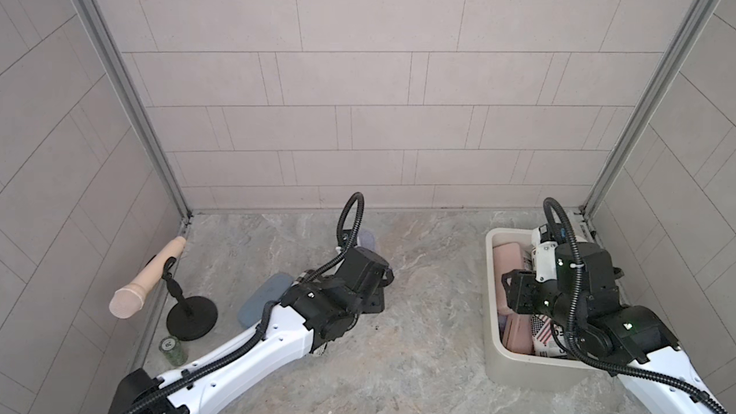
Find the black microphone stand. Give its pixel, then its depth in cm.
(191, 318), 97.0 cm
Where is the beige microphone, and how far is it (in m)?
(127, 300), 0.729 m
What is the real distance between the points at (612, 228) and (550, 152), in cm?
27.0
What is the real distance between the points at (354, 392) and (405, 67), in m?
0.71
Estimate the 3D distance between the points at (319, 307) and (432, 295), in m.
0.53
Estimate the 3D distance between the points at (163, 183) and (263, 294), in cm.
43.2
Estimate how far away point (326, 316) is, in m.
0.55
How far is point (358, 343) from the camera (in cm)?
96.1
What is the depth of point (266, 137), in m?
1.08
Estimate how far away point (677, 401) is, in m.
0.45
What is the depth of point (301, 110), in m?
1.02
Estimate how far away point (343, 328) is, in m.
0.59
